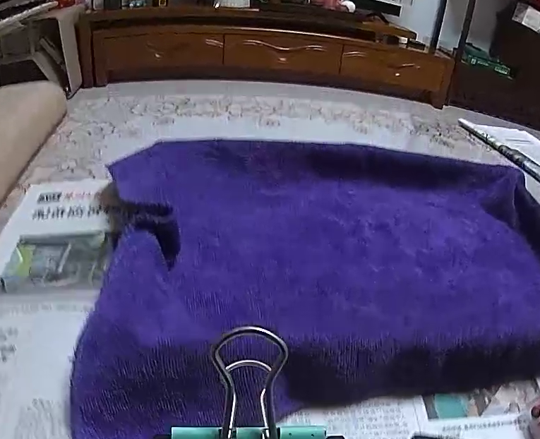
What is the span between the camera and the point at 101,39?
6.039 feet

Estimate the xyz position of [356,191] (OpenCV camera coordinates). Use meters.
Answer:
(0.072, -0.025, 0.361)

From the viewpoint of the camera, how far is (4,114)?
1.240 feet

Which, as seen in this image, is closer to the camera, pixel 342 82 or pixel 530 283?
pixel 530 283

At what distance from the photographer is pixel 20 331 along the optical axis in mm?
208

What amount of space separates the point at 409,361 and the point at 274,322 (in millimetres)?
75

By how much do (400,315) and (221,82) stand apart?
76.62 inches

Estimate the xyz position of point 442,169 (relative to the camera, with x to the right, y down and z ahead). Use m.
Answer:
(0.156, -0.053, 0.375)

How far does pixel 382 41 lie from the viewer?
6.776ft

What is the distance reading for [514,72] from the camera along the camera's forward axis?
2255mm

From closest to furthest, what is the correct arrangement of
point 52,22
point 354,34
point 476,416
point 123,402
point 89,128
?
point 123,402
point 476,416
point 89,128
point 52,22
point 354,34

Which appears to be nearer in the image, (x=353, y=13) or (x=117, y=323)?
(x=117, y=323)

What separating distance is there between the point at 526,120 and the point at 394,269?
2703mm

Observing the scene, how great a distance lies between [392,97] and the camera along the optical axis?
217.2cm

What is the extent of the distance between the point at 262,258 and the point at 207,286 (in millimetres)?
42

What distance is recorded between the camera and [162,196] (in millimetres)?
288

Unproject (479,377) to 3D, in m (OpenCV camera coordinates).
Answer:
(0.114, 0.078, 0.202)

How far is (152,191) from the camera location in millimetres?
277

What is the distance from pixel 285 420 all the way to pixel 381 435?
0.05m

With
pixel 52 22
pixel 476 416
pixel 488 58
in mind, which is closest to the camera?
pixel 476 416

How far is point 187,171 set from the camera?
1.068ft

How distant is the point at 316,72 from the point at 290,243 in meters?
1.96

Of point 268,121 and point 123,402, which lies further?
point 268,121
